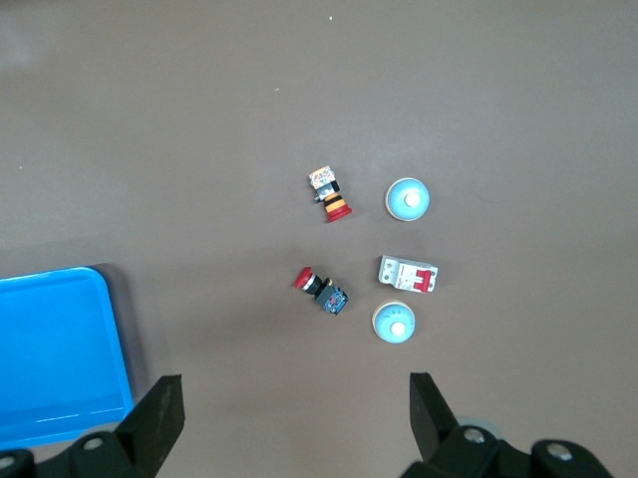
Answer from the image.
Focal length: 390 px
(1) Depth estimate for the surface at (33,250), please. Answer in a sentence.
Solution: The range from the camera to the surface at (33,250) is 59 centimeters.
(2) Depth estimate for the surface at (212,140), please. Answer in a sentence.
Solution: The range from the camera to the surface at (212,140) is 57 centimeters.
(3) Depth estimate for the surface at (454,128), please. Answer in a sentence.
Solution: The range from the camera to the surface at (454,128) is 57 centimeters.
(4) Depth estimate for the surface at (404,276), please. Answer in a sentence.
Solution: The range from the camera to the surface at (404,276) is 53 centimeters.
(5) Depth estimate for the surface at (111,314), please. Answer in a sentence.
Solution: The range from the camera to the surface at (111,314) is 57 centimeters.
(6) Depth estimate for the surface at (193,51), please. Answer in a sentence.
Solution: The range from the camera to the surface at (193,51) is 56 centimeters.
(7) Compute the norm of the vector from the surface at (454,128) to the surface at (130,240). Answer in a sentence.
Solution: The distance separating the surface at (454,128) and the surface at (130,240) is roughly 52 centimeters.
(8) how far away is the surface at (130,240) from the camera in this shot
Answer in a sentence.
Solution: The surface at (130,240) has a depth from the camera of 59 centimeters.
